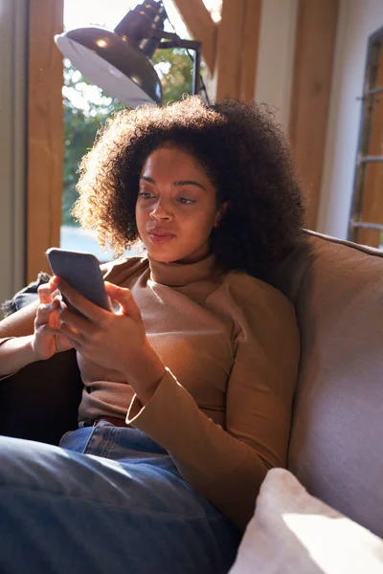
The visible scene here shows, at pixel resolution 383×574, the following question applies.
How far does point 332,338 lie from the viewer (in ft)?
2.90

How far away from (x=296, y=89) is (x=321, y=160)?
310 millimetres

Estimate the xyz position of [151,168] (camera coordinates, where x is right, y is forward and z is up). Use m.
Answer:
(-0.08, 1.13, 0.23)

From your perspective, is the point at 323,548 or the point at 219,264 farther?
the point at 219,264

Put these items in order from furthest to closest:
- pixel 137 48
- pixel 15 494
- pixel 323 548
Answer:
pixel 137 48 → pixel 15 494 → pixel 323 548

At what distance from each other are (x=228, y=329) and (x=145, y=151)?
1.51 ft

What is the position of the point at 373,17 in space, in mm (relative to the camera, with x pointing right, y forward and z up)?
(655, 2053, 968)

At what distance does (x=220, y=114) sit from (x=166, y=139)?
5.1 inches

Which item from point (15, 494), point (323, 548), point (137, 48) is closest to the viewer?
point (323, 548)

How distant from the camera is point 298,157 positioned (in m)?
2.41

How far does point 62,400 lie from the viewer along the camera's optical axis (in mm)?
1223

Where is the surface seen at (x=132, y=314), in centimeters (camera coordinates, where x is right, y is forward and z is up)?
(-9, 83, -4)

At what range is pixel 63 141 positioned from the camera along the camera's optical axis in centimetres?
222

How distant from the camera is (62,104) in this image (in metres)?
2.15

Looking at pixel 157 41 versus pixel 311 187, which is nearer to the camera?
pixel 157 41

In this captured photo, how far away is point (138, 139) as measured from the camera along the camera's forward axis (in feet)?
4.11

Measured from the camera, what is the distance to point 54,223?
2.22 m

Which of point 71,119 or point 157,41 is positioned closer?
point 157,41

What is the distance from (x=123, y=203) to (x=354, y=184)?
1163 mm

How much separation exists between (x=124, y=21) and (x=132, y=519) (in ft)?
4.23

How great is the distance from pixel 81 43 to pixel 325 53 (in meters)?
1.29

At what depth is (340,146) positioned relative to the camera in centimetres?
233

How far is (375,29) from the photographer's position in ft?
6.66
